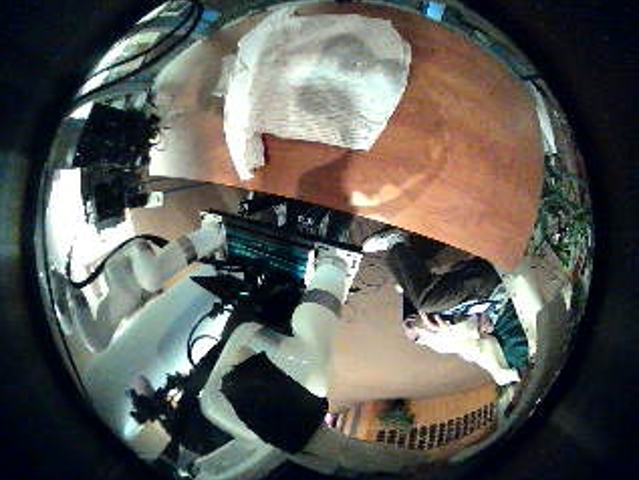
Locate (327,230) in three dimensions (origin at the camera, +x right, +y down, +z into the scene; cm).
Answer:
(4.5, -5.0, 83.4)

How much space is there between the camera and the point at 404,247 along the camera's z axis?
0.835 m

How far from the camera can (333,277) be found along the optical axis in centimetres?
36.2

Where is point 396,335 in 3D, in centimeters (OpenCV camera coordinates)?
(86.4, 107.3, 143.3)

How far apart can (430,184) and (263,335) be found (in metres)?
0.389

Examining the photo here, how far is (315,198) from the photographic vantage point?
1.036ft

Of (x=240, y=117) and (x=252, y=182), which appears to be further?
(x=252, y=182)

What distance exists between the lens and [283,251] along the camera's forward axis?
46.1 centimetres

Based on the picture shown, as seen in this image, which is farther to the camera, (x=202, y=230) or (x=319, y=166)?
(x=202, y=230)

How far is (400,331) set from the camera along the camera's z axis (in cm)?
139.6

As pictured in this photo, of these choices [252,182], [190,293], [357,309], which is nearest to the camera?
[252,182]

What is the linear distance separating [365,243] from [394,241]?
20.0 centimetres

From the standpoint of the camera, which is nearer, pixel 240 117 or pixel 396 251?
pixel 240 117

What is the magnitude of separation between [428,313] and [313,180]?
28.35 inches

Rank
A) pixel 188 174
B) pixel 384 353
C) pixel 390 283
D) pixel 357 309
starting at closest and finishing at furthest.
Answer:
pixel 188 174 → pixel 390 283 → pixel 357 309 → pixel 384 353

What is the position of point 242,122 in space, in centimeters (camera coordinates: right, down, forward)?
(-16.1, -25.1, 24.6)

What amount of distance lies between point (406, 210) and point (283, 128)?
0.298m

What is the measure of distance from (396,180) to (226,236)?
55.4 centimetres

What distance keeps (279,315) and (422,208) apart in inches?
18.46

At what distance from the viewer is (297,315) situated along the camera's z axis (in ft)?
0.873

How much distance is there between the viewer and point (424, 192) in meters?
0.251

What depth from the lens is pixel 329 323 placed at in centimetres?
25.1

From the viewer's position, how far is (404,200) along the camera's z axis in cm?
26.9
